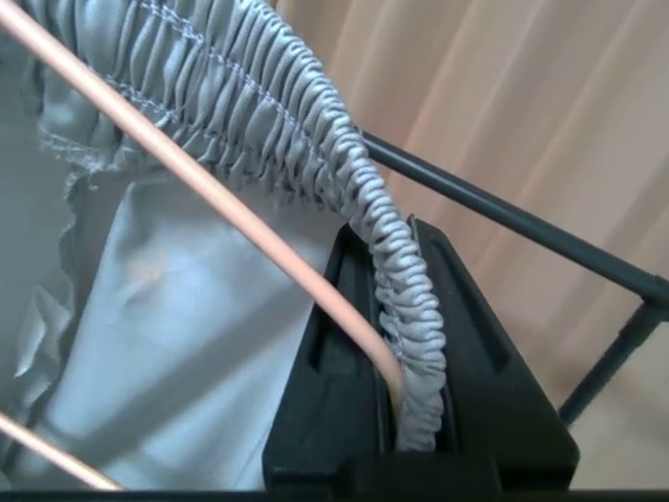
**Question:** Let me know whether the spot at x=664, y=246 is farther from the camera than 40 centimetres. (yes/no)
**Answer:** Yes

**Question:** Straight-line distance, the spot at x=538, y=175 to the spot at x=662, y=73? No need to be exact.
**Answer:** 19 centimetres

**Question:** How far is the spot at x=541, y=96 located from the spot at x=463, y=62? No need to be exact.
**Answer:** 12 centimetres

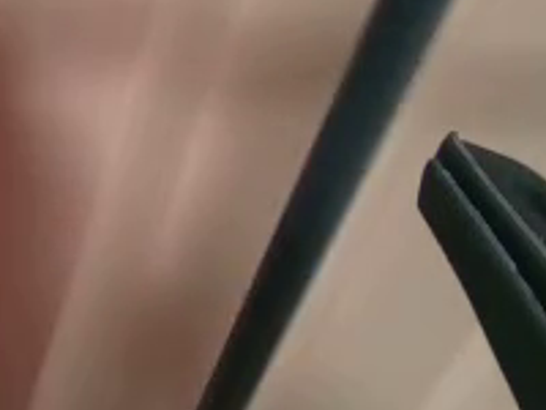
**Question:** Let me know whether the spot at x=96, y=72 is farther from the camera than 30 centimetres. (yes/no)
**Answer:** Yes

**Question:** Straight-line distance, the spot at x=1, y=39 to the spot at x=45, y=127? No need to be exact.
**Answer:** 8 centimetres

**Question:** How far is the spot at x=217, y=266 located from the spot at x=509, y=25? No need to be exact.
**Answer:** 29 centimetres

